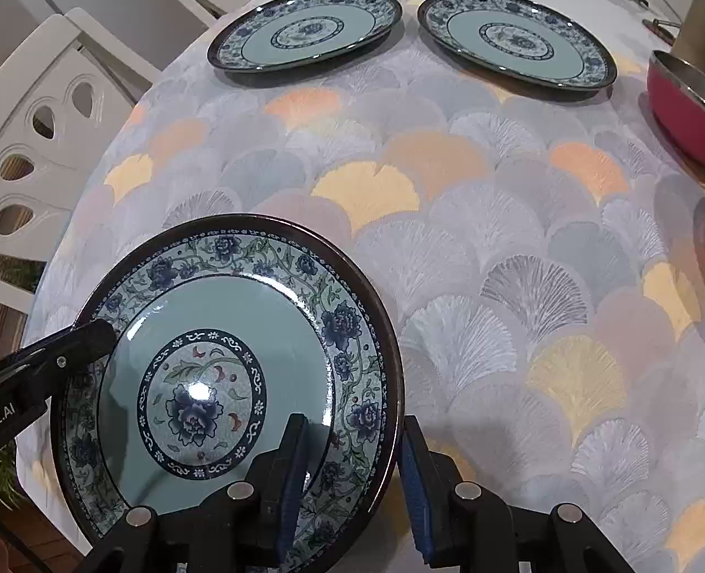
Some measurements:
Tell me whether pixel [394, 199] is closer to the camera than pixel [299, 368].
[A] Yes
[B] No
B
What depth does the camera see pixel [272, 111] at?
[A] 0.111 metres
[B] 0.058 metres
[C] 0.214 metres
C
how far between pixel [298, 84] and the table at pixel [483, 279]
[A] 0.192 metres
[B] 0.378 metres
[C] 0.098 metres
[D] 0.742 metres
A
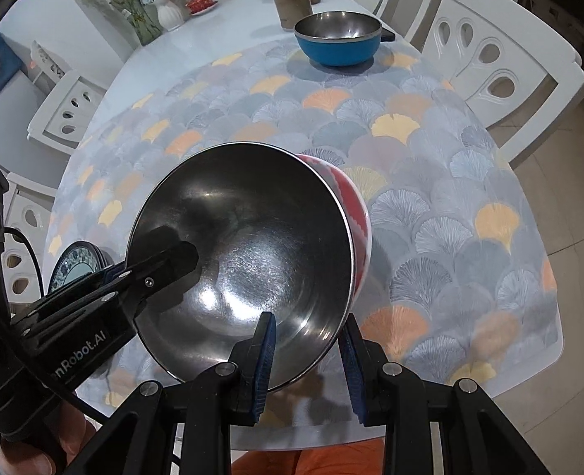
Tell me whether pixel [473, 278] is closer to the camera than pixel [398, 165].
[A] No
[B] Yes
B
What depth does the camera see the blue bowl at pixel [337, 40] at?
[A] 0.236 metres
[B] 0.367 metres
A
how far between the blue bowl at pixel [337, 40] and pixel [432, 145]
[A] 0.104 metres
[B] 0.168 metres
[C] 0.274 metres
B
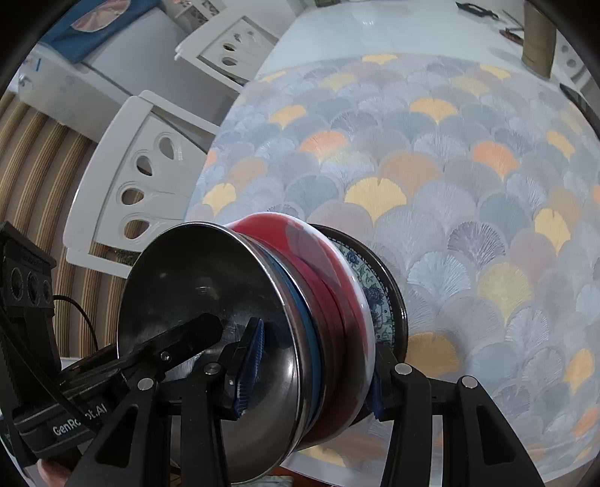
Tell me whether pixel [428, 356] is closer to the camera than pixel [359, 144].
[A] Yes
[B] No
A
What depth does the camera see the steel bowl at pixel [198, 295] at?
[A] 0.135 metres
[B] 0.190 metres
A
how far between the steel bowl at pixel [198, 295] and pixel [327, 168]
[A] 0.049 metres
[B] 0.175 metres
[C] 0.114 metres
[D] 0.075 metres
B
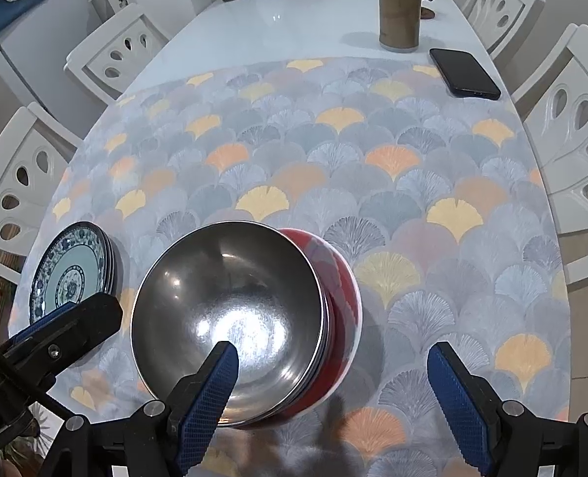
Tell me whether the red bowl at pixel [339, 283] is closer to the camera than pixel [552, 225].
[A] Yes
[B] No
A
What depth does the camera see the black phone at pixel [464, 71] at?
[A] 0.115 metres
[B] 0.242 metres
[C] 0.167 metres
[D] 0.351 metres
D
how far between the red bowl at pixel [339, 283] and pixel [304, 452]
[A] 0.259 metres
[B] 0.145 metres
B
